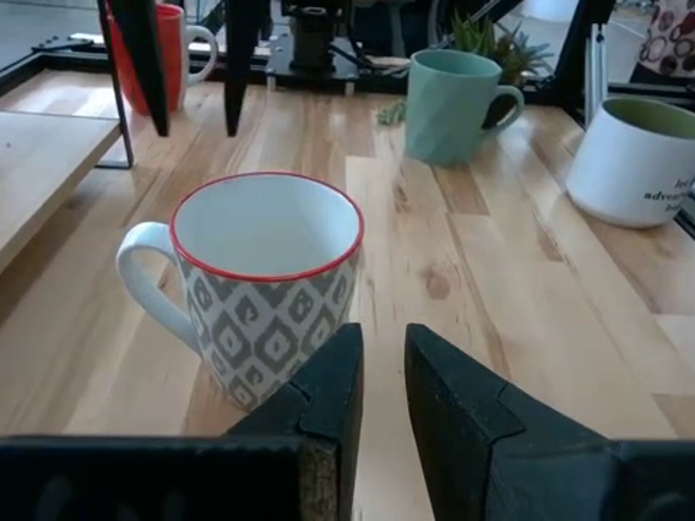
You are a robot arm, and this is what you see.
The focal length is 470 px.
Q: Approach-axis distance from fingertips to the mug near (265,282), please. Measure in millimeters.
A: 66 millimeters
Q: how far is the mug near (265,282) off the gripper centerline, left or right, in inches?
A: left: 1.6 inches
